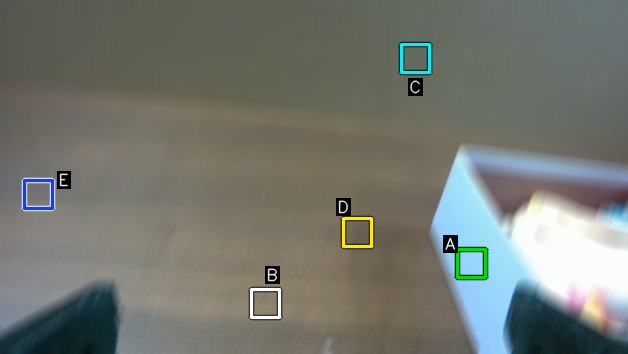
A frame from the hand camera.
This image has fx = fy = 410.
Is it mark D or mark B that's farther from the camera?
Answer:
Mark D.
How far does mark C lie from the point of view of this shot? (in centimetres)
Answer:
57.7 cm.
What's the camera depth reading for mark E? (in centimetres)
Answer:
38.2 cm.
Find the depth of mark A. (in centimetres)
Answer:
31.5 cm.
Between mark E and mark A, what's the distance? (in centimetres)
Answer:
39.1 cm.
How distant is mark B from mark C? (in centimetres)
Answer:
41.8 cm.
